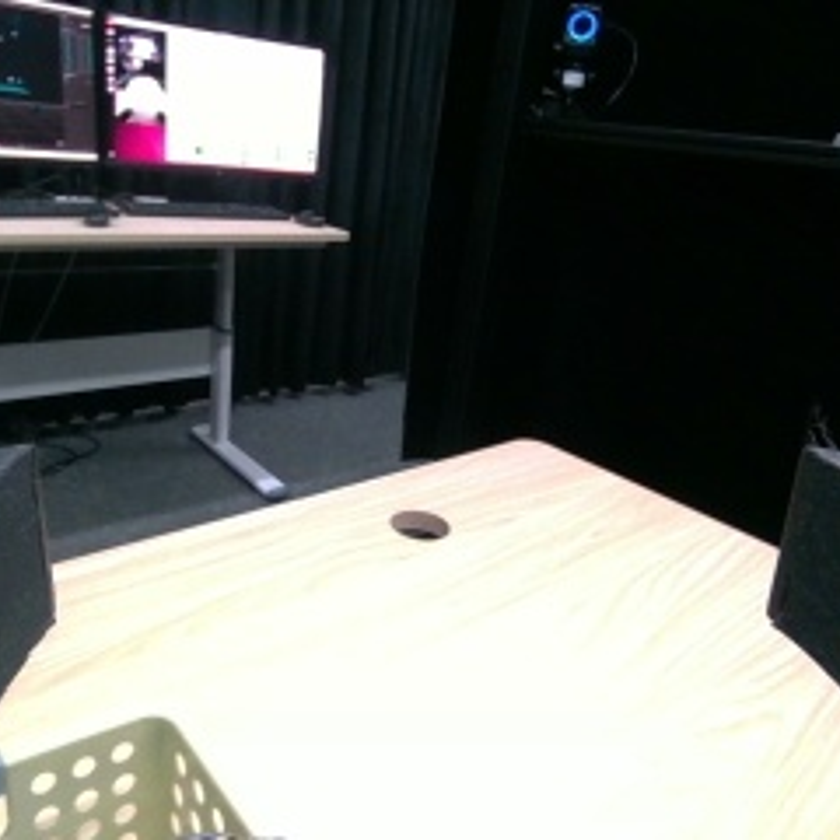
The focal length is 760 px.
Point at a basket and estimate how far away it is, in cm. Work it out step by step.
Position in the image: (117, 785)
Endpoints: (8, 778), (211, 778)
Size in the image = 211 - 8 = 203 px
Real size ~ 7.3 cm
Depth = focal length * real size / size in the image = 760 * 7.3 / 203 = 27.3 cm
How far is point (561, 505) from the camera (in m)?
0.691
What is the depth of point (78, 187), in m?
1.985
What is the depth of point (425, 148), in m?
2.773
